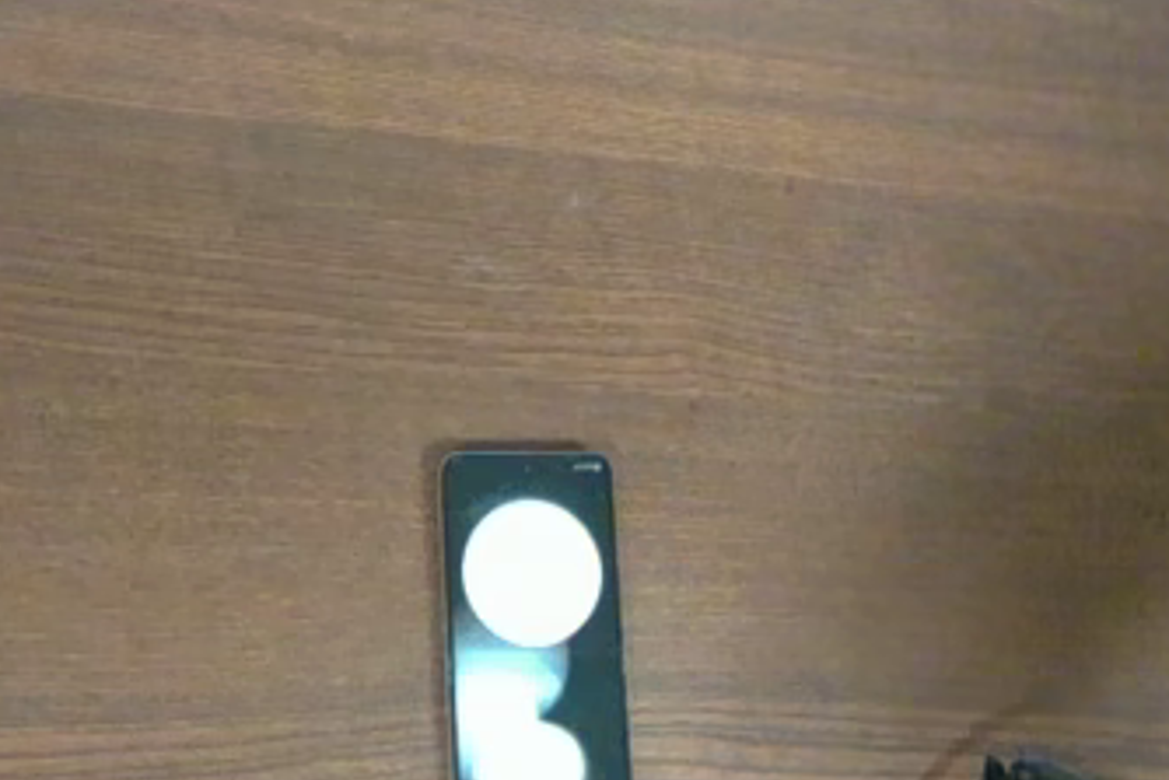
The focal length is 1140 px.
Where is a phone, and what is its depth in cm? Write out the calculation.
Position in the image: (530, 568)
Edge pixels: (450, 672), (622, 667)
Size in pixels = sqrt((622 - 450)^2 + (672 - 667)^2) = 172 px
Physical size ≈ 6.9 cm
Distance = focal length * physical size / size in pixels = 1140 * 6.9 / 172 = 45.7 cm
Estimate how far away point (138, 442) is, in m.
0.431
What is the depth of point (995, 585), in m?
0.502
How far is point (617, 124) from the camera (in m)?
0.510
